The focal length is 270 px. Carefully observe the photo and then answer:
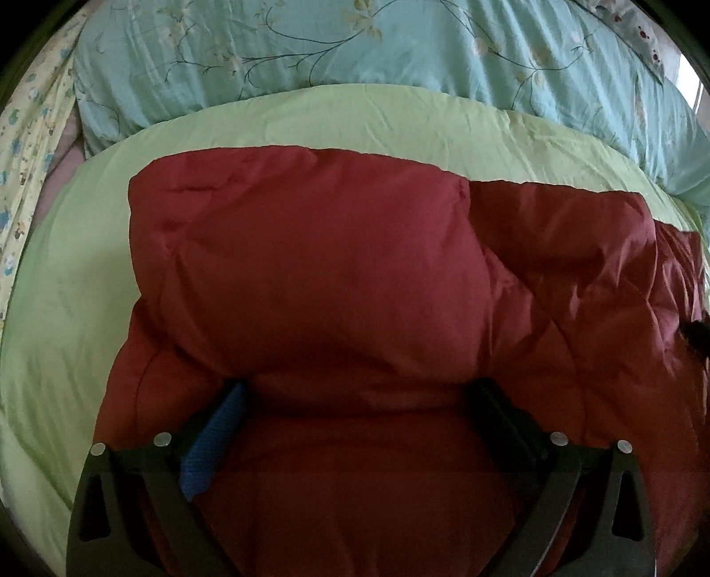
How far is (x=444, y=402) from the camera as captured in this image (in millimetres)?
107

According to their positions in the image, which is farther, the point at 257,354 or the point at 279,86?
the point at 279,86

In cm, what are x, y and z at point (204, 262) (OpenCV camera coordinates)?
(-6.1, -1.4, 9.9)

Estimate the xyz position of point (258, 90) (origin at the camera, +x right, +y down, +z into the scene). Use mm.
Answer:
(-158, -335, 333)

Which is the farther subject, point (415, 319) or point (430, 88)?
point (430, 88)

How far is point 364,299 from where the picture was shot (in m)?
0.097

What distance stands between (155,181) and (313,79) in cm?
36.6

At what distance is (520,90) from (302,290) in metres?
0.516

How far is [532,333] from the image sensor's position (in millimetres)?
107

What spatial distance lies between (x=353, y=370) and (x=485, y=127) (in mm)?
412

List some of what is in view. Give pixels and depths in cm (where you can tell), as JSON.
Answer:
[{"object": "puffy dark red padded garment", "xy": [337, 284], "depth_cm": 9.7}, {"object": "teal floral quilt", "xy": [355, 53]}, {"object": "light green sheet", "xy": [67, 284]}, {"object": "yellow patterned cloth", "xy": [31, 147]}]

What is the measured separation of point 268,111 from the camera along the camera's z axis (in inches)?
12.46

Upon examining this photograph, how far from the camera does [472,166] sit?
32.1 cm

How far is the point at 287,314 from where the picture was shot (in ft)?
0.319

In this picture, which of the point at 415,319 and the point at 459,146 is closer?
the point at 415,319

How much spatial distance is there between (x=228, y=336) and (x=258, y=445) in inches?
1.82

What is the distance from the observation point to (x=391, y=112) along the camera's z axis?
32.5 cm

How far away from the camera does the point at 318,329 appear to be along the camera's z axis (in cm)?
9.8
